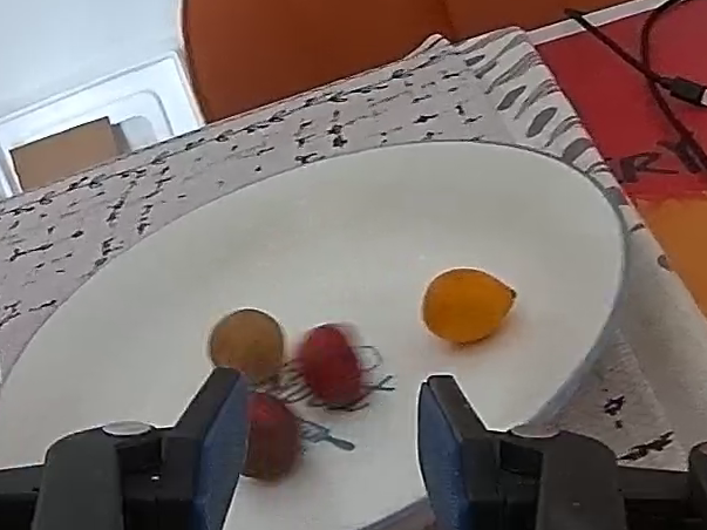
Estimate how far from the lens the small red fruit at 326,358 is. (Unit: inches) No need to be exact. 10 inches
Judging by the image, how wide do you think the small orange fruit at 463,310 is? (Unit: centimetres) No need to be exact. 3 centimetres
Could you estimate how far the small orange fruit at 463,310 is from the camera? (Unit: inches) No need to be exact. 10 inches
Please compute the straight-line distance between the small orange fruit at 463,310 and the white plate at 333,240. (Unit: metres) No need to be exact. 0.08 metres
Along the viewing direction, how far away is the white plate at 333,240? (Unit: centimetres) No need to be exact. 33 centimetres
